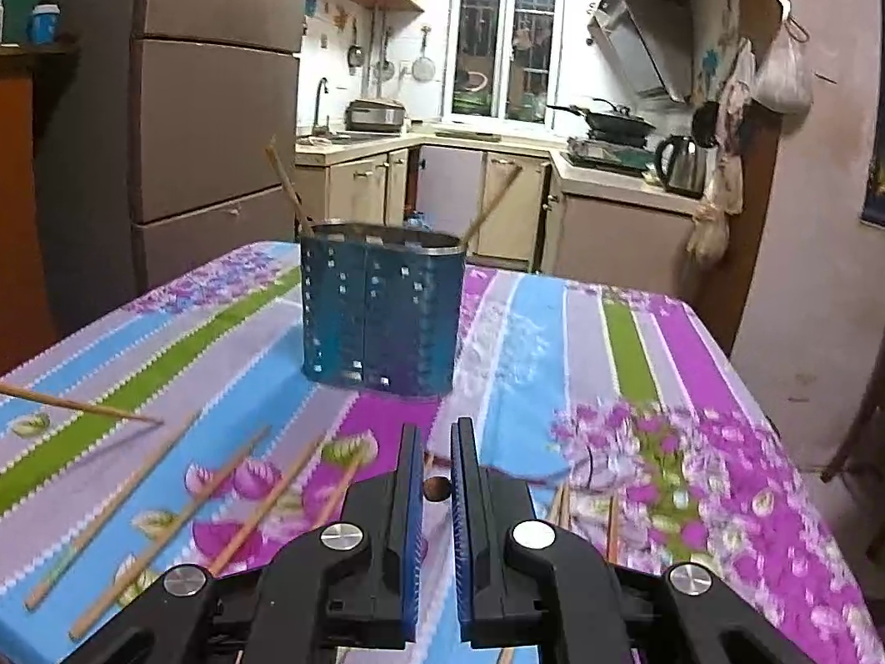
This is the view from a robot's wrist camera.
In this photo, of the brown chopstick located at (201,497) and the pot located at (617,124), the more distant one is the pot.
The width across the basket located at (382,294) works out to 14.2 centimetres.
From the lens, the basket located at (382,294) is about 43.7 centimetres away.
